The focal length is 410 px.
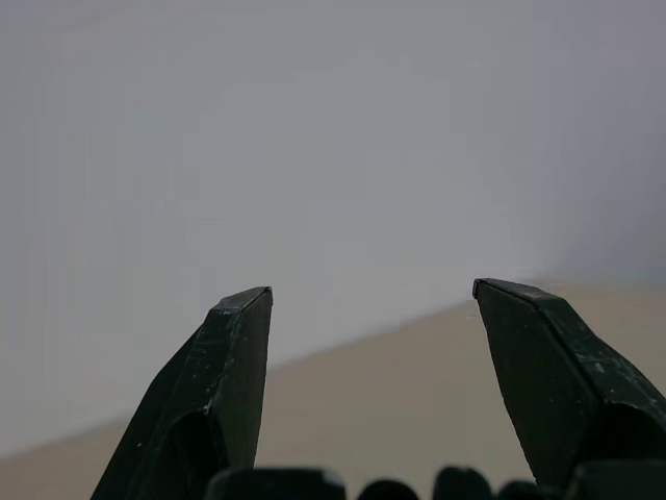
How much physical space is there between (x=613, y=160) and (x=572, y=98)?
0.169 meters

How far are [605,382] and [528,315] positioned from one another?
19 mm

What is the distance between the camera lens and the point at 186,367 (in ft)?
0.215

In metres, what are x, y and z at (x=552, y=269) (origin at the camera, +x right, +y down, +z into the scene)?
(0.453, 0.035, 0.844)

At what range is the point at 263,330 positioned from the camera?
9.2 centimetres

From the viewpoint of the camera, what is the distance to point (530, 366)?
3.01 inches

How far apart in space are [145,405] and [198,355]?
0.034ft

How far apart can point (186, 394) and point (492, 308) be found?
68 mm

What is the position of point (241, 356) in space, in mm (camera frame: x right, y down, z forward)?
(-16, 19, 73)

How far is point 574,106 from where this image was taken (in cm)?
80.7

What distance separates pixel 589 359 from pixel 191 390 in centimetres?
6.2

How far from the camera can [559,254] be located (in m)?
0.844

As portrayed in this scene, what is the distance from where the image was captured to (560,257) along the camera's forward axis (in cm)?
84.7

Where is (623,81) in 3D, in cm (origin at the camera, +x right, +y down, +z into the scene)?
(59.8, -35.2, 83.4)

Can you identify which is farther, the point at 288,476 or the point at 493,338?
the point at 493,338

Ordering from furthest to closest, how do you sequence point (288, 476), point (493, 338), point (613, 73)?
point (613, 73), point (493, 338), point (288, 476)

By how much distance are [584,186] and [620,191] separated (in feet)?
0.344

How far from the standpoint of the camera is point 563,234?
2.760 feet

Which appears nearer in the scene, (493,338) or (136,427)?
(136,427)

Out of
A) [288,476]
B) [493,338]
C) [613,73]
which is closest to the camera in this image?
[288,476]

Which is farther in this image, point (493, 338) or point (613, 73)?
point (613, 73)

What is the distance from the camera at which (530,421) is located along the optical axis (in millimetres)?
77

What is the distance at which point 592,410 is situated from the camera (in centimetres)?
6.0
